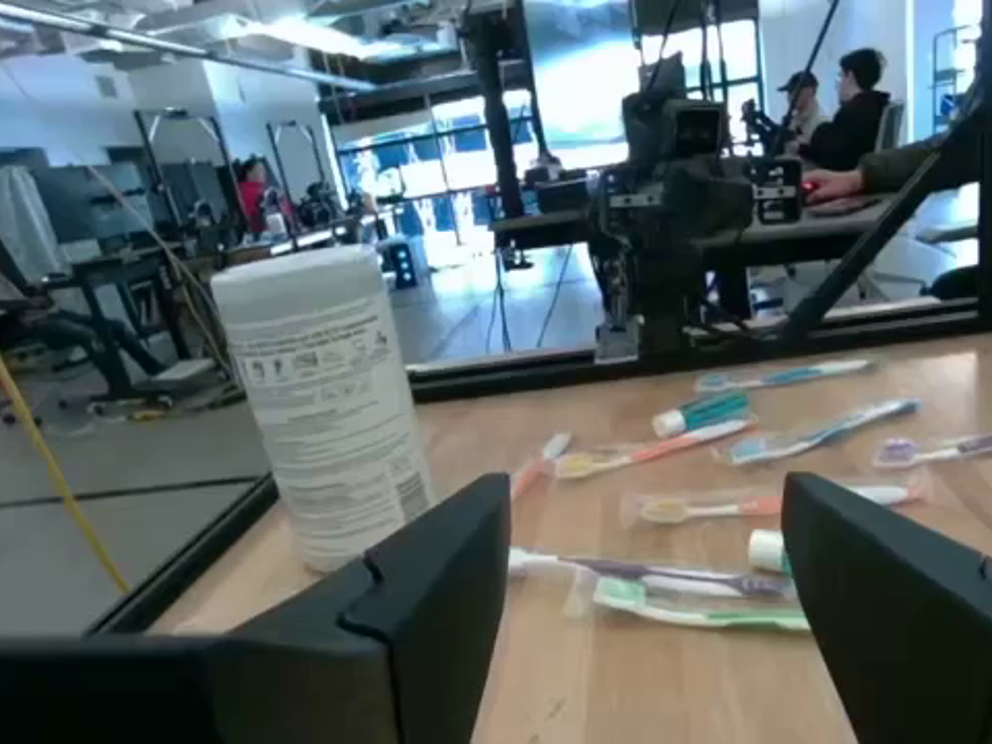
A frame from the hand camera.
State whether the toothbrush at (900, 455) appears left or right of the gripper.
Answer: Going by the photo, right.
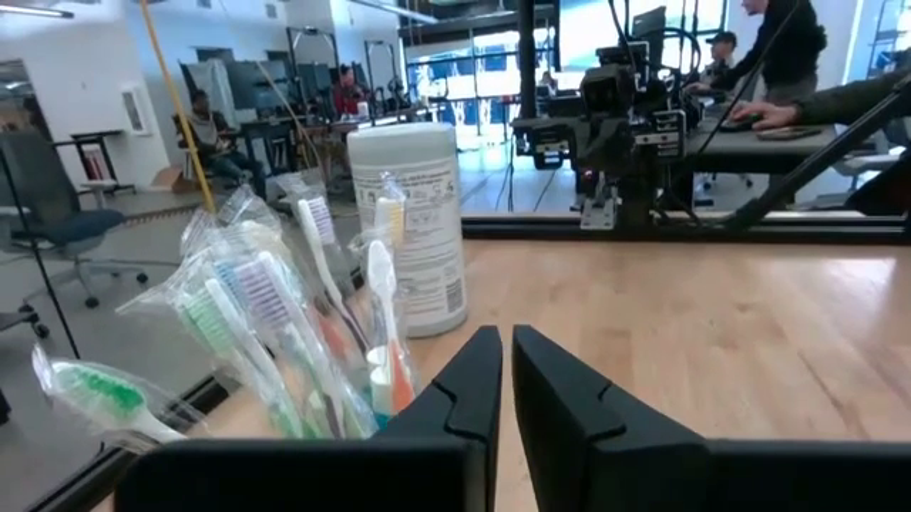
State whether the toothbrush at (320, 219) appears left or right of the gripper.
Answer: Going by the photo, left.
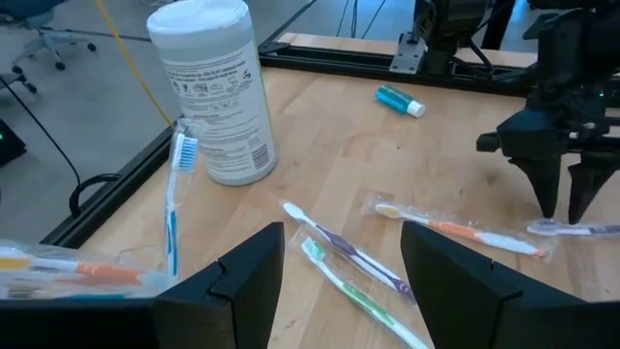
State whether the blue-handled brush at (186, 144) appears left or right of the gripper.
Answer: Going by the photo, left.
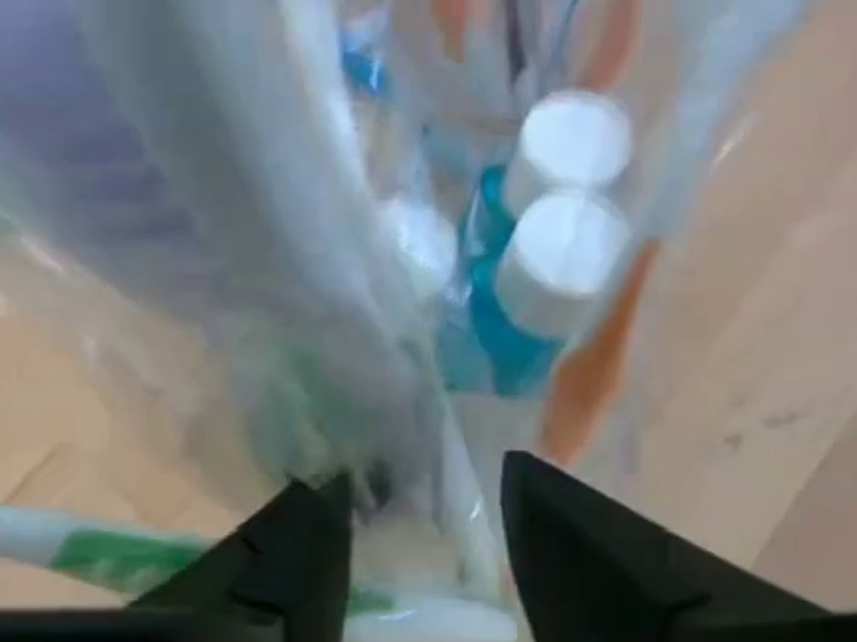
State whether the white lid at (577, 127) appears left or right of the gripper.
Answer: Going by the photo, right.
